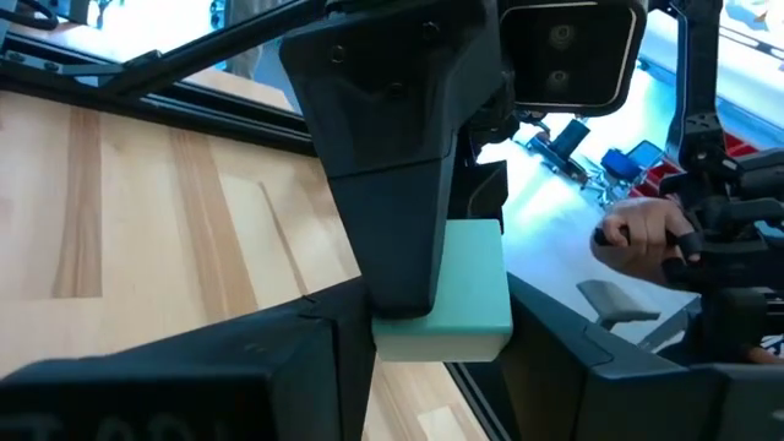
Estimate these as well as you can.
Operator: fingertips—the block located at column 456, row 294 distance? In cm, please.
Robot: ~1.9 cm
